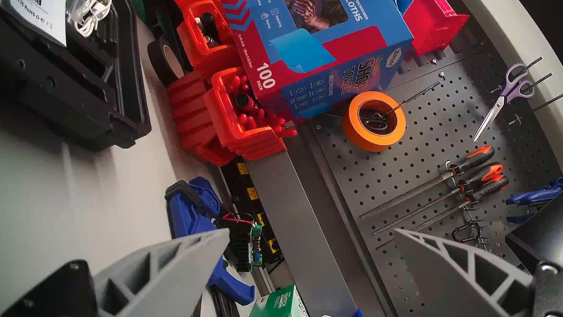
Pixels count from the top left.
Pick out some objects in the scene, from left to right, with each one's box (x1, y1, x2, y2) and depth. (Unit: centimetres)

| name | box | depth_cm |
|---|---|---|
| black tape roll | [147, 37, 184, 87] | 43.3 |
| blue clamp | [165, 177, 255, 305] | 30.7 |
| red plastic bin | [177, 1, 241, 79] | 35.6 |
| red plastic bin | [205, 67, 286, 160] | 38.7 |
| orange tape roll | [343, 91, 406, 152] | 45.0 |
| purple scissors | [473, 56, 549, 142] | 43.6 |

